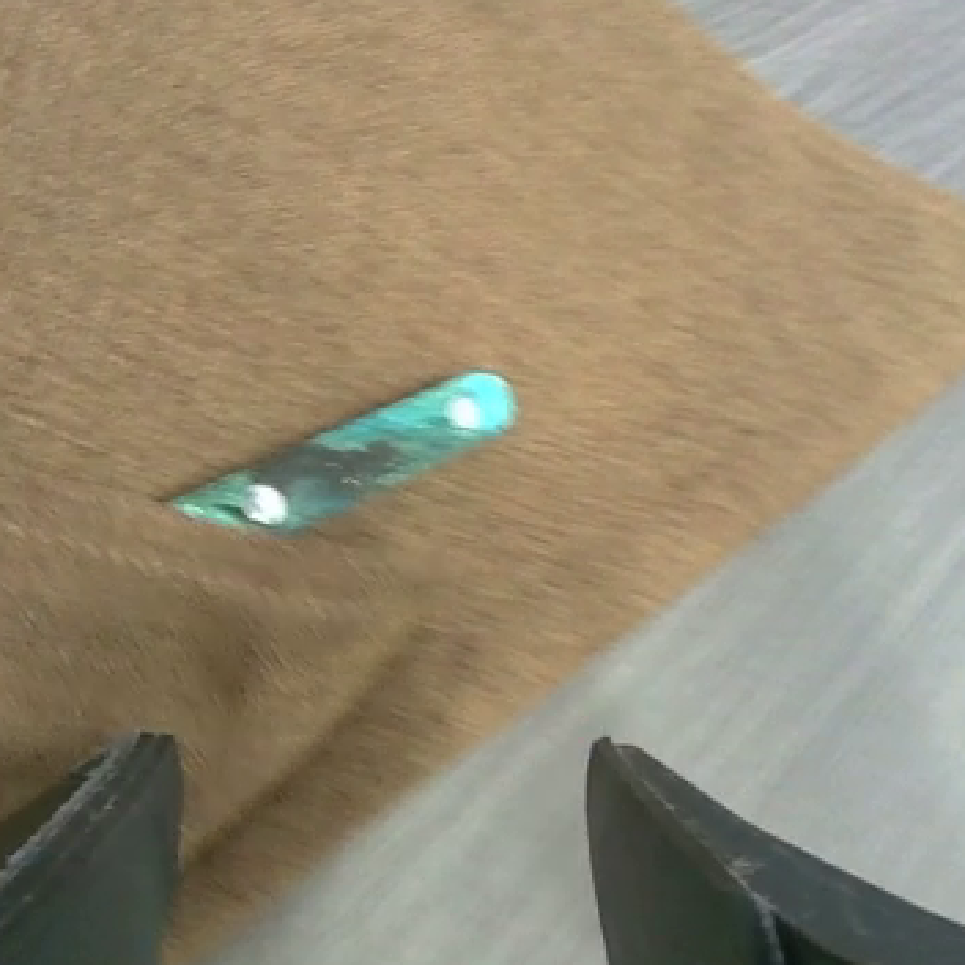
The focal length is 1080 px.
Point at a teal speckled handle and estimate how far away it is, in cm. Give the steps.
Position in the image: (398, 442)
Edge pixels: (333, 428), (364, 498)
Size in the image = sqrt((364 - 333)^2 + (498 - 428)^2) = 77 px
Real size: about 1.3 cm
Distance = focal length * real size / size in the image = 1080 * 1.3 / 77 = 18.2 cm
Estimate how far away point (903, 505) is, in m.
0.289
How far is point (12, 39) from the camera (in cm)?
16.3
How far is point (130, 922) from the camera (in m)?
0.121
